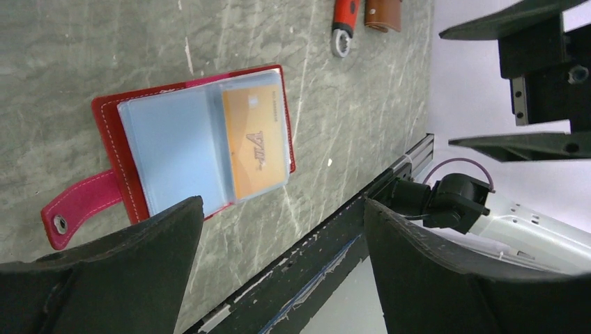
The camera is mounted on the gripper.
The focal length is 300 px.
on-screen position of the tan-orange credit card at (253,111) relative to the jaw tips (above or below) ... Above
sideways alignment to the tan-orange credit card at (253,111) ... Left: 2.7 cm
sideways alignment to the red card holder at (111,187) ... Left: 10.3 cm
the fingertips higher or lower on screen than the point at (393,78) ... Lower
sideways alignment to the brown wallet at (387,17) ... Right: 12.4 cm
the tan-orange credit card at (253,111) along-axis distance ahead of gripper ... 10.2 cm
